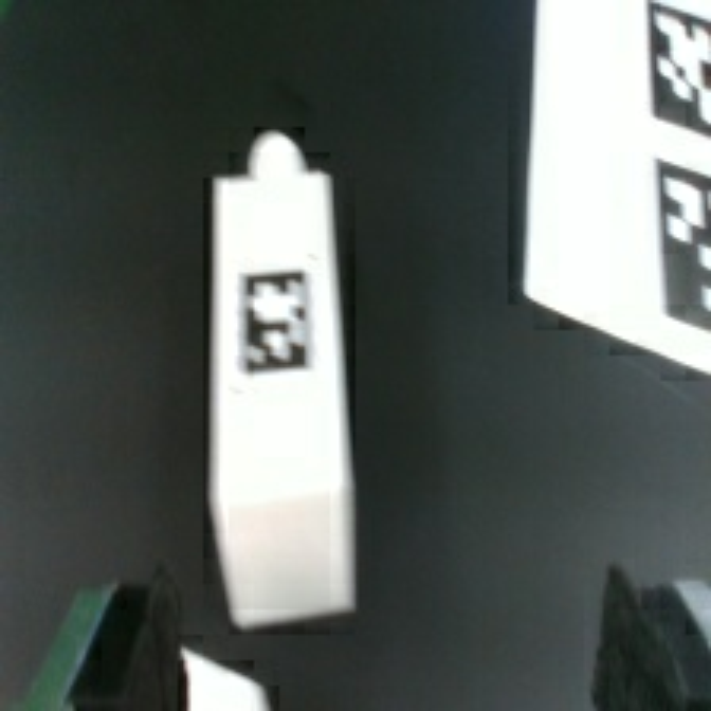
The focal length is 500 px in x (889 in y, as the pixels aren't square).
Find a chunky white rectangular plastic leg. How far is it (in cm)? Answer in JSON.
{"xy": [280, 449], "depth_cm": 13.8}
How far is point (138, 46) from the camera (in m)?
0.23
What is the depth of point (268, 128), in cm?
21.9
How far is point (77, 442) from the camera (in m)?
0.17
